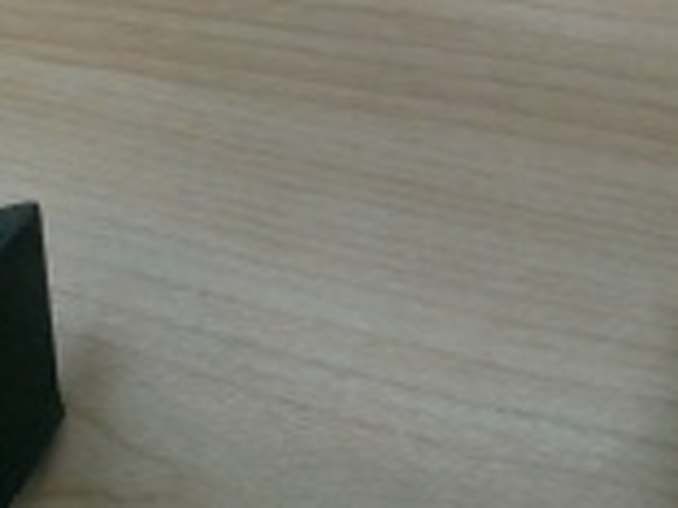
distance from the surface at (x=397, y=479) to the surface at (x=189, y=106): 0.05 m.
the surface at (x=123, y=32) range from camera: 0.13 m.
range to the surface at (x=189, y=106): 0.12 m.
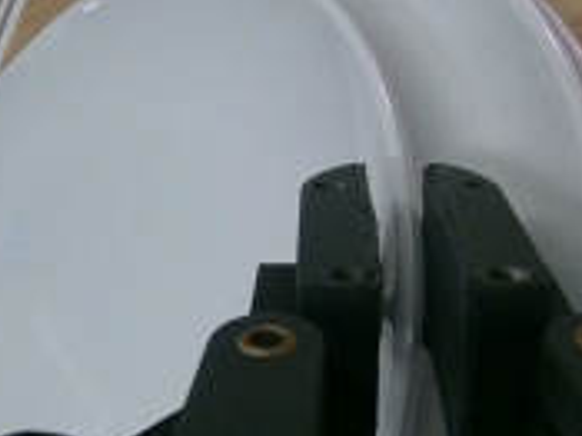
distance from the surface at (x=387, y=134) to the surface at (x=324, y=78): 0.04 m.
the surface at (x=211, y=151) range from camera: 0.18 m.
range to the surface at (x=324, y=78): 0.14 m.
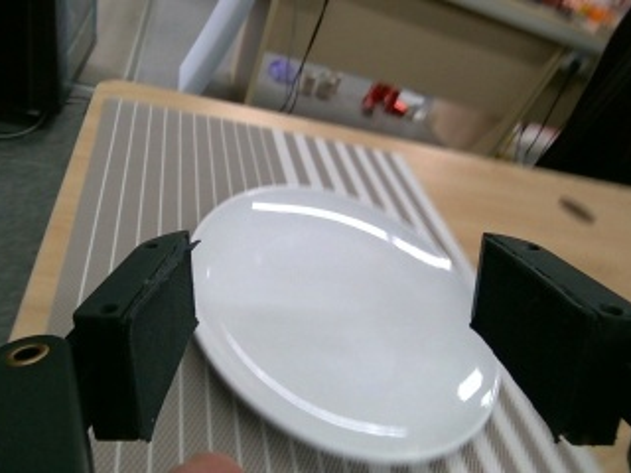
distance from the surface at (x=344, y=290) to the surface at (x=81, y=42): 1.62 m.
the surface at (x=344, y=290) range from camera: 0.29 m.
range to the surface at (x=148, y=30): 2.09 m.
